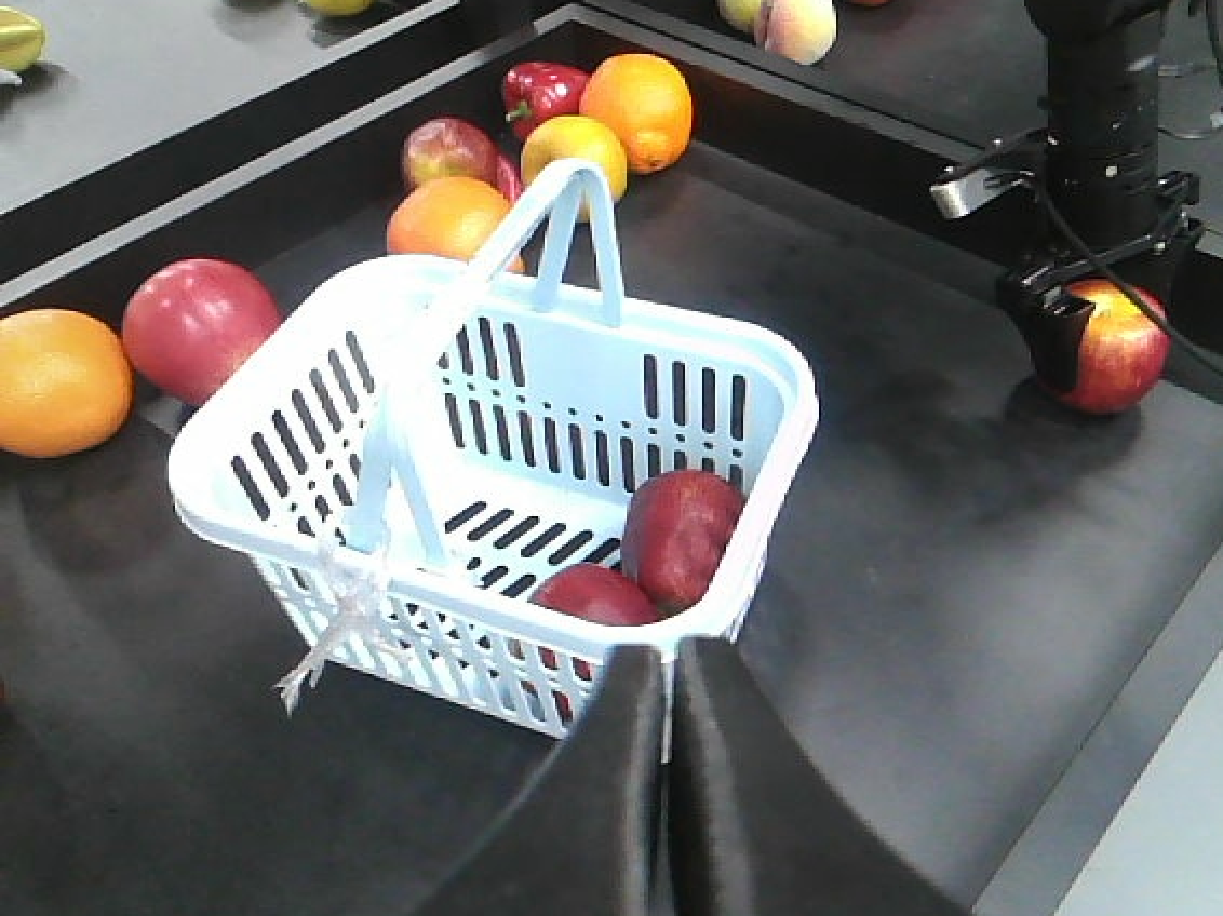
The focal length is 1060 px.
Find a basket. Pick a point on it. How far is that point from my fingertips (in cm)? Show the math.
Where the fingertips would meet: pixel (668, 707), depth ~ 12.0 cm
Basket: pixel (439, 437), depth ~ 65.4 cm
Ahead = object depth - fingertip depth = 65.4 - 12.0 = 53.4 cm
Right of the fingertips ~ -14.0 cm
Down from the fingertips ~ -3.3 cm
Straight-line distance = sqrt(ahead**2 + right**2 + down**2) = sqrt(53.4**2 + (-14.0)**2 + (-3.3)**2) = 55.3 cm
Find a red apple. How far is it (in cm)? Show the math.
Position in the image: (204, 312)
Edge pixels: (144, 374), (246, 268)
Apparent size = sqrt((246 - 144)**2 + (374 - 268)**2) = 147 px
Physical size ~ 9.3 cm
Depth = focal length * physical size / apparent size = 1060 * 9.3 / 147 = 67.1 cm
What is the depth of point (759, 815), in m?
0.080
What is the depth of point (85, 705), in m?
0.572
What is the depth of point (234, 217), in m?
0.802
